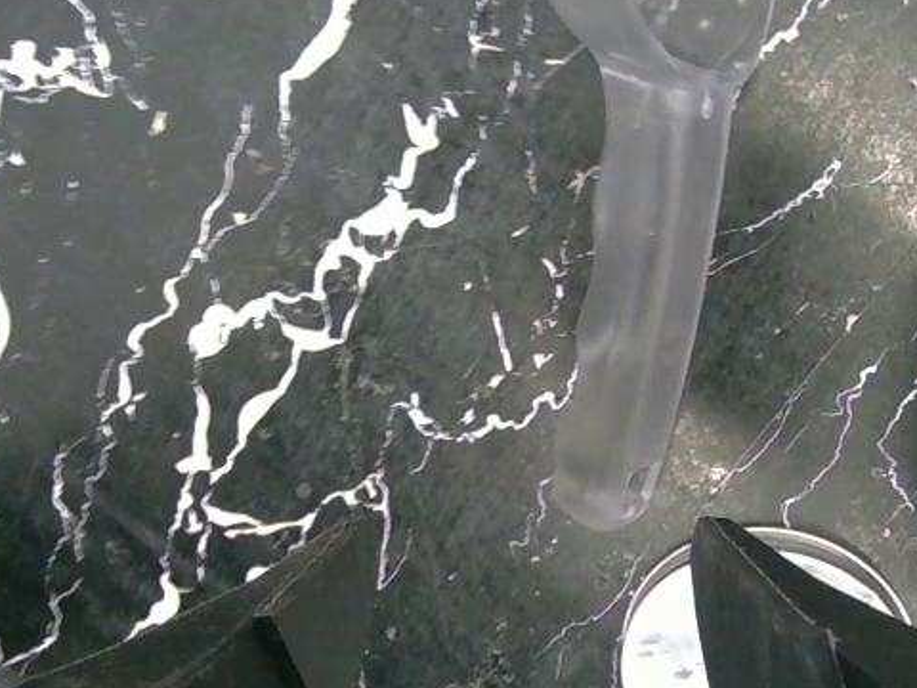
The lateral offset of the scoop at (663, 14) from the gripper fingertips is 3cm right.
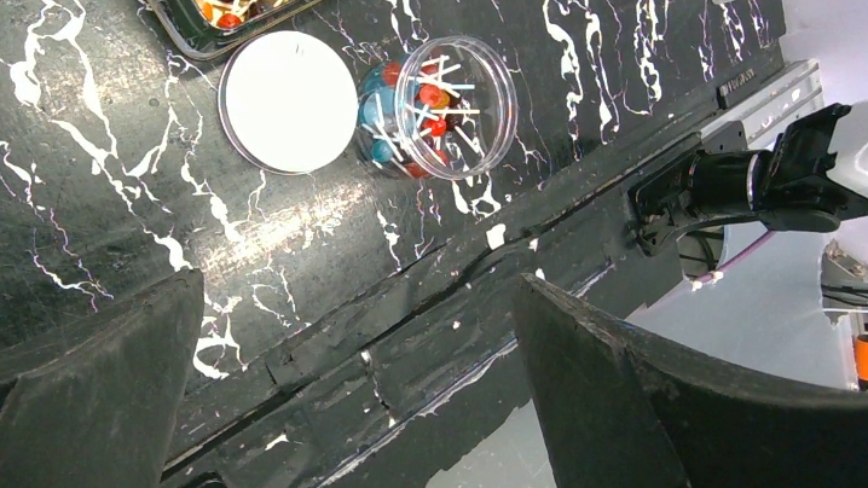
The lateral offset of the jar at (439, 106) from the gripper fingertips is 5cm right.
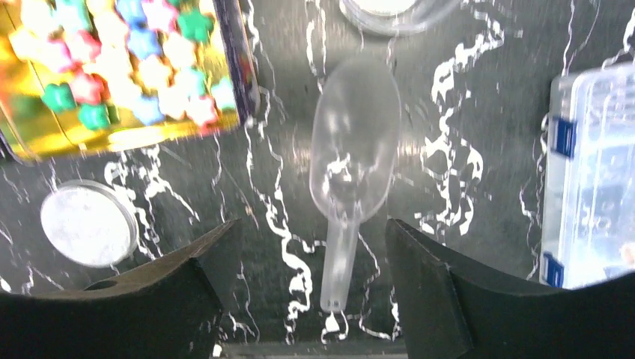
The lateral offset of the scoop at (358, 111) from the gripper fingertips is 4cm right.
